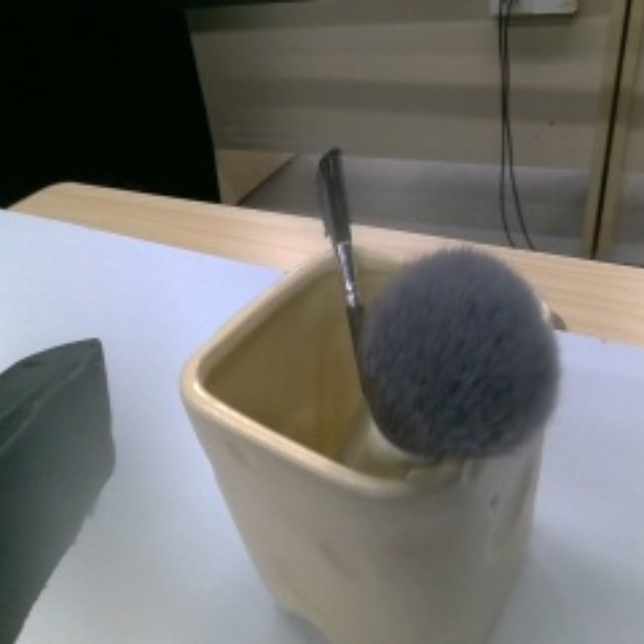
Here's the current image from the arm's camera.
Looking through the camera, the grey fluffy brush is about 86 millimeters away.
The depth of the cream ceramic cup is 120 millimeters.
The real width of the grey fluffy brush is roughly 30 millimeters.
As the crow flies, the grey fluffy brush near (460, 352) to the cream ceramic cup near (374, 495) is 47 millimeters.
